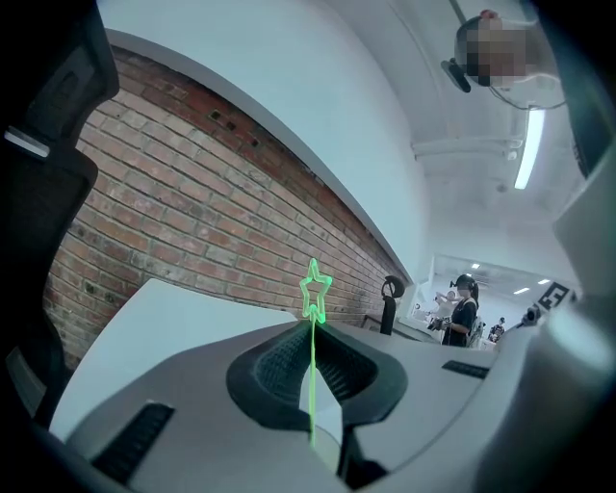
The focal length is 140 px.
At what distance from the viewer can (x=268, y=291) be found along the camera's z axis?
657 millimetres

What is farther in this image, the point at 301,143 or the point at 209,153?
the point at 301,143

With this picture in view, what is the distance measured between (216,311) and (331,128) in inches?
35.18

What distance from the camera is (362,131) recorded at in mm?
725

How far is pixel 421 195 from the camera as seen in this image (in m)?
1.805

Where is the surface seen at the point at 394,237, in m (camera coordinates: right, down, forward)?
(0.767, -0.091, 1.216)

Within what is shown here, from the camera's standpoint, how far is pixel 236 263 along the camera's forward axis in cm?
54.7

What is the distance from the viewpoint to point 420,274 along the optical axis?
7.553 feet

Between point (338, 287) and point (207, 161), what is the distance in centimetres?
102.0

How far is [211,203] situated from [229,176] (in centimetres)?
12.4

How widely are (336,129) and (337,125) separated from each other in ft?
0.088

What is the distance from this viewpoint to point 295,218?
0.695m

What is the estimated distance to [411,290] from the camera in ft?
7.735

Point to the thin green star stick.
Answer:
(311, 366)

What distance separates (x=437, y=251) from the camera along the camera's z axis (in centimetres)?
226.9

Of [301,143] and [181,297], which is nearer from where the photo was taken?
[181,297]

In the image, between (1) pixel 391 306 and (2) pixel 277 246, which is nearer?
(2) pixel 277 246

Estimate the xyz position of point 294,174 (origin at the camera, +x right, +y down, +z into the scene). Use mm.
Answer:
(-76, -349, 652)
